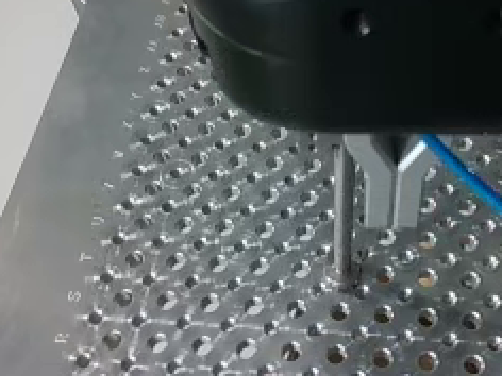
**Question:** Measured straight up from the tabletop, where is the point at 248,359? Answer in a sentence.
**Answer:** Measured up from the tabletop, the point at 248,359 is at 0.00 metres.

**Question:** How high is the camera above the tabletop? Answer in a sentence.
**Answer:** The lens's height over the tabletop is 0.28 metres.

